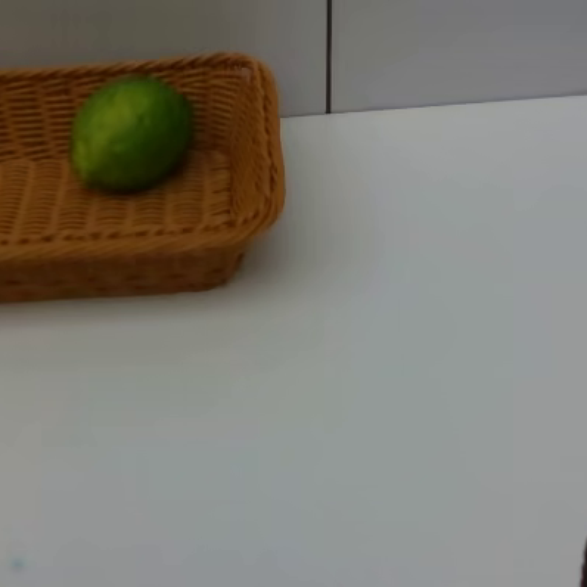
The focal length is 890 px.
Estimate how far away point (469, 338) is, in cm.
50.0
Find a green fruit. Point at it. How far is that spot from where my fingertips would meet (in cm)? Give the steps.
Where the fingertips would meet: at (263, 585), depth ≈ 12.0 cm
Green fruit: at (133, 129), depth ≈ 57.4 cm
Ahead = object depth - fingertip depth = 57.4 - 12.0 = 45.4 cm
Right of the fingertips ≈ -6.6 cm
Down from the fingertips ≈ -17.7 cm
Straight-line distance = √(ahead² + right² + down²) = √(45.4² + (-6.6)² + (-17.7)²) = 49.2 cm
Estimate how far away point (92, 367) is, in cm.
50.9
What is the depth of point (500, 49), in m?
0.648
